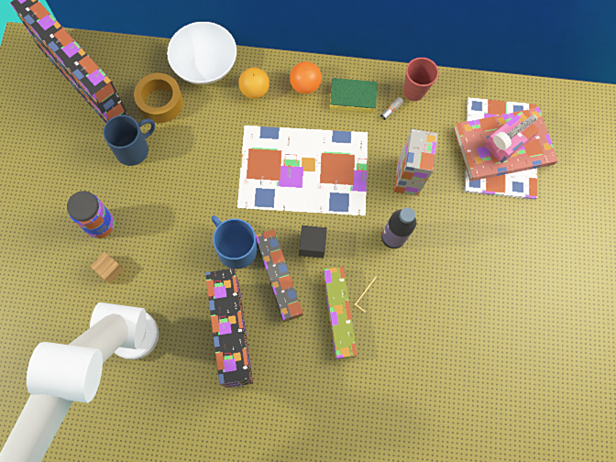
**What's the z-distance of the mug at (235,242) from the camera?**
Roughly 1.43 meters from the viewpoint.

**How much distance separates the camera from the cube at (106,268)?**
1.36 meters.

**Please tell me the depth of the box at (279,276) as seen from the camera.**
Close to 1.38 meters.

